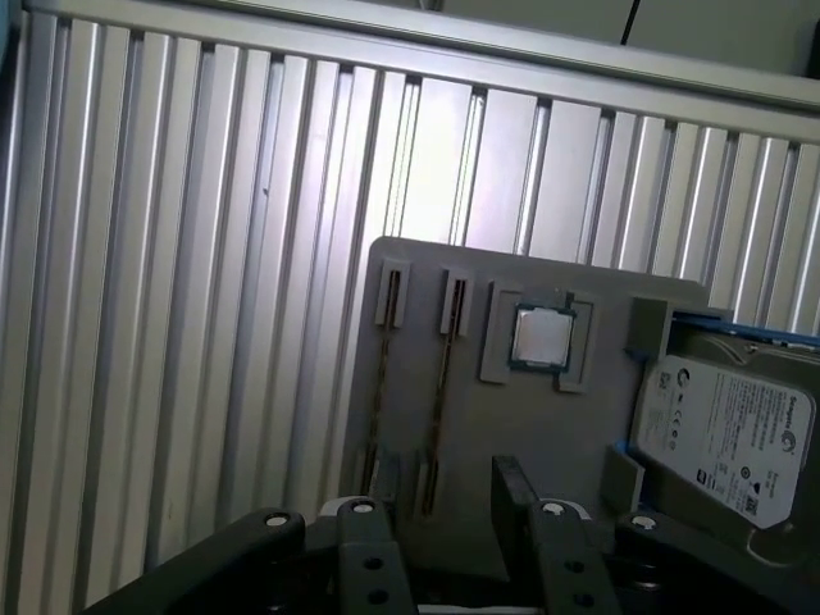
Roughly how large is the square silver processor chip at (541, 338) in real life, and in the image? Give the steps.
Physical span ~ 3.5 cm
Edges: (538, 368), (545, 308)
Span in the image = sqrt((545 - 538)**2 + (368 - 308)**2) = 60 px
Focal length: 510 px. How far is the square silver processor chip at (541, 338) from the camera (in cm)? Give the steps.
Distance from the camera = focal length * physical span / span in the image = 510 * 3.5 / 60 = 29.8 cm
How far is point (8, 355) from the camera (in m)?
0.297
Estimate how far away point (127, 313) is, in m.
0.298
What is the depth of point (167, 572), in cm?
8.5
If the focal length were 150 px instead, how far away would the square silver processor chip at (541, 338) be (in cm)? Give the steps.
Distance from the camera = focal length * physical span / span in the image = 150 * 3.5 / 60 = 8.8 cm
